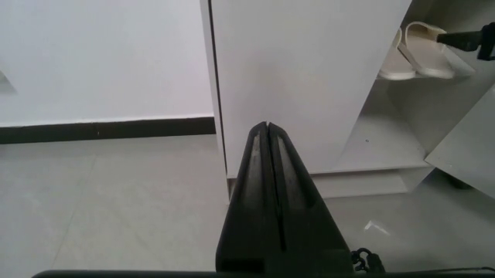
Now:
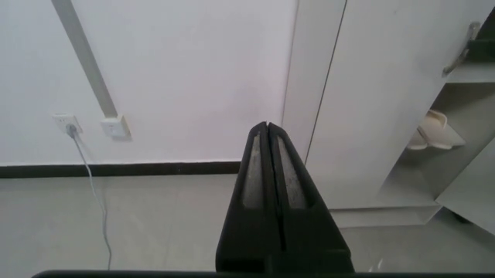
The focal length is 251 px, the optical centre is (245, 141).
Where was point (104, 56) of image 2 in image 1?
out of view
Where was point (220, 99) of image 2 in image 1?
[114, 18]
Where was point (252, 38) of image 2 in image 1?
out of view
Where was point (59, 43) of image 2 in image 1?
out of view
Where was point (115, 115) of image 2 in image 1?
out of view
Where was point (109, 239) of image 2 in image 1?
out of view
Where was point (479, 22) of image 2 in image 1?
out of view
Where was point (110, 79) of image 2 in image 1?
out of view
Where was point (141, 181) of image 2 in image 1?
[46, 149]
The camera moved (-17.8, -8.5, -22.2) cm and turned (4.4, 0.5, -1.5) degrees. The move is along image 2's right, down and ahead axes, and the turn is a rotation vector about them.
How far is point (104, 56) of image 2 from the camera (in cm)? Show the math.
In image 1: out of view, so can't triangulate
Depth: about 61.1 cm
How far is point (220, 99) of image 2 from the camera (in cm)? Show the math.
In image 1: (114, 18)
Lens distortion: small
Corrected for the turn = (114, 18) rotated by (-4.4, -0.5, 1.5) degrees = (119, 37)
Disparity in x = 119 - 220 = -101 px
Pixels from centre = 119 - 245 = -126 px
Depth = (focal length * move right - pixels from centre * move ahead) / disparity = (251 * (-17.8) - (-126) * (-22.2)) / (-101) = (-4467.8 - 2797.2) / (-101) = -7265 / (-101) = 71.9 cm
